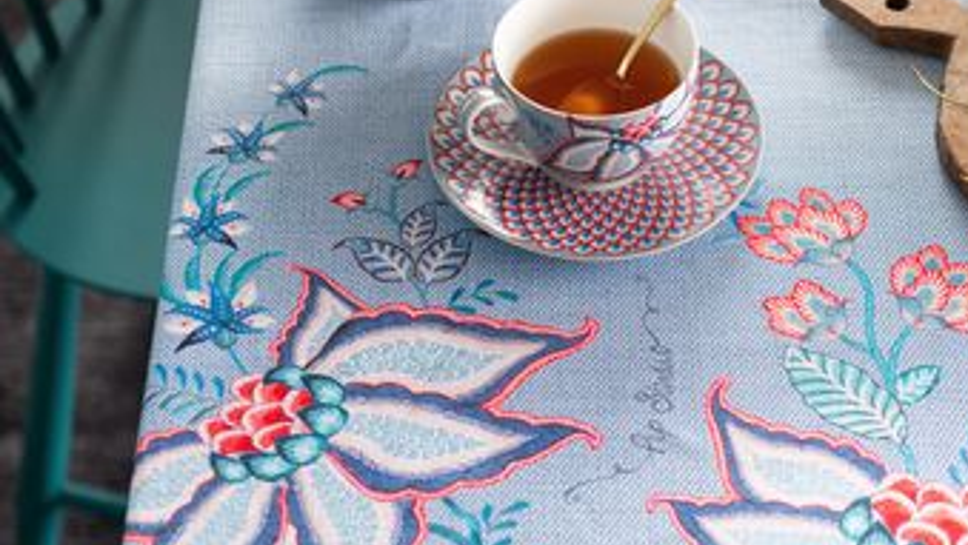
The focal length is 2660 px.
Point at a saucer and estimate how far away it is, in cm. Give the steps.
Location: (615, 209)
Edges: (441, 189), (755, 166)
Apparent span = sqrt((755 - 441)**2 + (189 - 166)**2) = 315 px
Physical span ~ 15.7 cm
Distance from the camera = focal length * physical span / apparent span = 2660 * 15.7 / 315 = 132.6 cm
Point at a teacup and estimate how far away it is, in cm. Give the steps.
Location: (578, 132)
Edges: (484, 152), (686, 18)
Apparent span = sqrt((686 - 484)**2 + (152 - 18)**2) = 242 px
Physical span ~ 12.1 cm
Distance from the camera = focal length * physical span / apparent span = 2660 * 12.1 / 242 = 133.0 cm
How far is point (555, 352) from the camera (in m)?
1.27
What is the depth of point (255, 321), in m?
1.29
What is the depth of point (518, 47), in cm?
135.0
